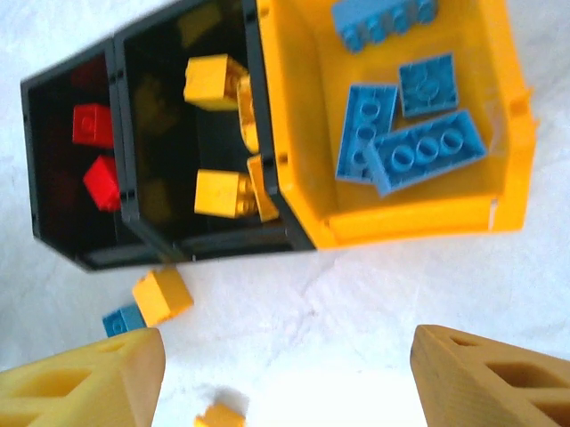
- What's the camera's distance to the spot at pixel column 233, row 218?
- 299 mm or so.
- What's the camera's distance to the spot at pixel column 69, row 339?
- 406 mm or so.
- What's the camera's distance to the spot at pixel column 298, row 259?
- 280 mm or so.
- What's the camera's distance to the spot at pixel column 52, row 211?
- 313 mm or so.
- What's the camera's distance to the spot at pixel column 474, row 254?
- 227 mm or so.
